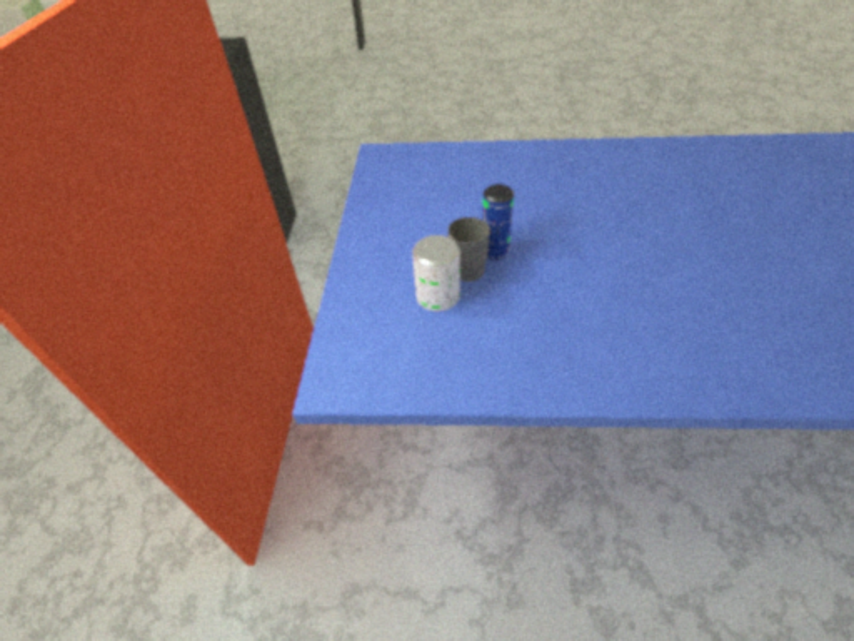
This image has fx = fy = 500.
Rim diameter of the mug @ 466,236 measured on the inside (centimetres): 6.8
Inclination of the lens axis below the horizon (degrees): 48
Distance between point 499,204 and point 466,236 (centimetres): 9.2
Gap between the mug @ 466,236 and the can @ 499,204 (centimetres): 0.9
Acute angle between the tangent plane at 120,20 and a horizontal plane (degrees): 90
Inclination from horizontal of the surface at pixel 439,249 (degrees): 0
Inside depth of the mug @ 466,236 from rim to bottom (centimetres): 9.0
